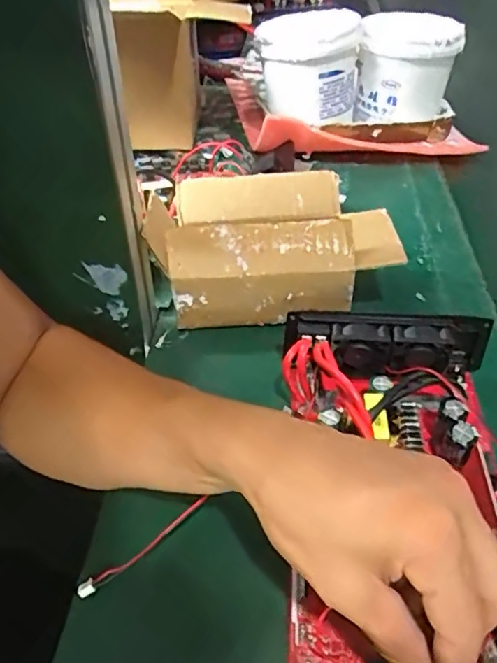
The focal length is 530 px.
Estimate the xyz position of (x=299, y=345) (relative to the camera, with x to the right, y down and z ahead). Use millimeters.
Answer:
(35, 10, 363)

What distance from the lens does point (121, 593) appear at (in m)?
0.296

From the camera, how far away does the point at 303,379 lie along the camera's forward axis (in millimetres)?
363

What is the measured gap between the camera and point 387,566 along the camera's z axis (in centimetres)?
20.5

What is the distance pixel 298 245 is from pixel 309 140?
277 millimetres

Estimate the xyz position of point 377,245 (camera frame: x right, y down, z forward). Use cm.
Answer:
(10.2, -6.9, 42.4)

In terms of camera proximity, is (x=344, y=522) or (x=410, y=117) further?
(x=410, y=117)

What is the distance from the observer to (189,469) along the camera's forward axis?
27.3 centimetres

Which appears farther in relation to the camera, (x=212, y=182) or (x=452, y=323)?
(x=212, y=182)

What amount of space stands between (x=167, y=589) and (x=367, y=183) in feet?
1.625

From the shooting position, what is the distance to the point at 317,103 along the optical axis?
634 mm

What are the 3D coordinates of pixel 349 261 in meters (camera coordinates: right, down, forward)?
(0.077, -0.053, 0.406)

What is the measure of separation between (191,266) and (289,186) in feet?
0.406

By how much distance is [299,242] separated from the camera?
1.353 feet

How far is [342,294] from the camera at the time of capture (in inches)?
16.81

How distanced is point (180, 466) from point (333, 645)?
0.117m

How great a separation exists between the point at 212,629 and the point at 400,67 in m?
0.602

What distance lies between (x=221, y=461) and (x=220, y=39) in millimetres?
1694

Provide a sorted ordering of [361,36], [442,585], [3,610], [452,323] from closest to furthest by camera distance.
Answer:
1. [442,585]
2. [452,323]
3. [3,610]
4. [361,36]

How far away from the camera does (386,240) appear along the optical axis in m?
0.425

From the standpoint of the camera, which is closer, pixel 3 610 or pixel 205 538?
pixel 205 538

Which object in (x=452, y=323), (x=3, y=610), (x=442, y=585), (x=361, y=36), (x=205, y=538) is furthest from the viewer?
(x=361, y=36)

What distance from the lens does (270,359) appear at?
1.426ft
